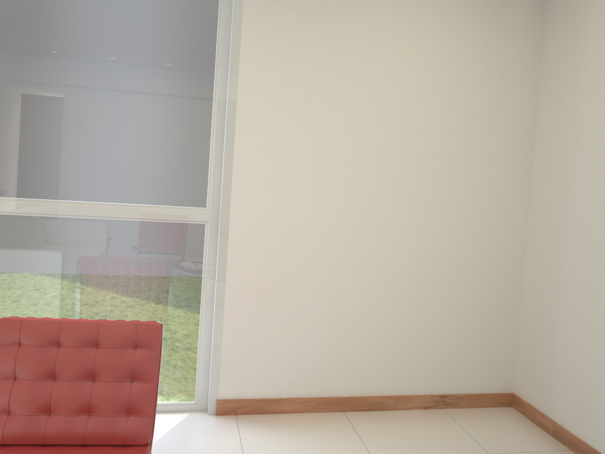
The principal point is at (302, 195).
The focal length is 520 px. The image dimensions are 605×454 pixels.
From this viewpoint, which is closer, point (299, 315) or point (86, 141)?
point (86, 141)

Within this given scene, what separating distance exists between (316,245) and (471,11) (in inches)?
73.2

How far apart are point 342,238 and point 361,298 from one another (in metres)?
0.42

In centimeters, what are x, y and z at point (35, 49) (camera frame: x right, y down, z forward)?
(-153, -84, 300)

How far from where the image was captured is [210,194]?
3.23 meters

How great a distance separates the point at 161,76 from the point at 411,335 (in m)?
2.31

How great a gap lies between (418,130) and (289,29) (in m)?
1.05

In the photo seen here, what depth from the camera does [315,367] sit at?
3.37 metres

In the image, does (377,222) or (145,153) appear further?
(377,222)

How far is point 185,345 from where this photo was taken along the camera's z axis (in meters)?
3.25

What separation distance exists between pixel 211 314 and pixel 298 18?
1920 millimetres

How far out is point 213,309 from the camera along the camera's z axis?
10.7 feet

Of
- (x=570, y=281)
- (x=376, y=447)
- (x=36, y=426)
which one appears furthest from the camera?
(x=570, y=281)

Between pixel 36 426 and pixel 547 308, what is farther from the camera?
pixel 547 308

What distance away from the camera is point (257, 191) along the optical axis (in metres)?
3.23

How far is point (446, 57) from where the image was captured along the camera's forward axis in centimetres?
345

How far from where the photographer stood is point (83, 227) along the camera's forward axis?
10.2 ft

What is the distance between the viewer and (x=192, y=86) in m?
3.19

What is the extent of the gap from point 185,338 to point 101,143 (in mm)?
1288

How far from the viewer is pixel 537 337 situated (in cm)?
347

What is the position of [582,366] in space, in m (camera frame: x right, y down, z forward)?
(1.64, 0.99, 3.06)

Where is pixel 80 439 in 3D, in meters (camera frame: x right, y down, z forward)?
(-0.92, 1.01, 2.17)

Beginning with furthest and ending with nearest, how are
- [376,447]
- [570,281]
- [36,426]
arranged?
[570,281]
[376,447]
[36,426]
